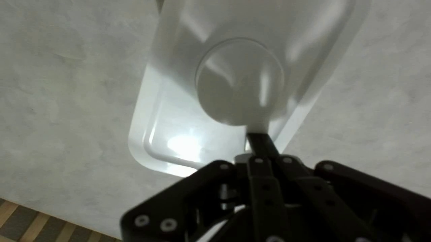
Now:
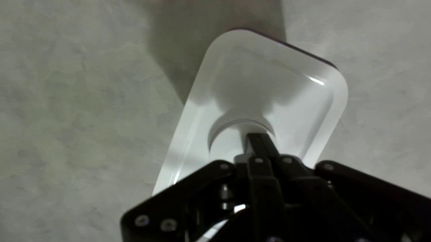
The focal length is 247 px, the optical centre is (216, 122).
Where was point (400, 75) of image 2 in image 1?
out of view
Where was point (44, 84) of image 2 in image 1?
out of view
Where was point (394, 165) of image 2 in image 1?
[340, 98]
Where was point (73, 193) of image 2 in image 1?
out of view
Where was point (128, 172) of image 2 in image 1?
[32, 33]
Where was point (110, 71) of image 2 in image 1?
out of view
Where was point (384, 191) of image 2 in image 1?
on the gripper
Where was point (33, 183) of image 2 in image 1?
out of view
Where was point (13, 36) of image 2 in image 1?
out of view
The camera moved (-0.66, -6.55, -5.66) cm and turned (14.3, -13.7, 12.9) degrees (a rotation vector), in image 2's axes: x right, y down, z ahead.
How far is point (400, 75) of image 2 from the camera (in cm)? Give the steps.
Same point in image 1: out of view, so can't triangulate
Depth: about 32.0 cm
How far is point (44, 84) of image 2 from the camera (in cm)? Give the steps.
Same point in image 1: out of view, so can't triangulate
Depth: about 36.2 cm
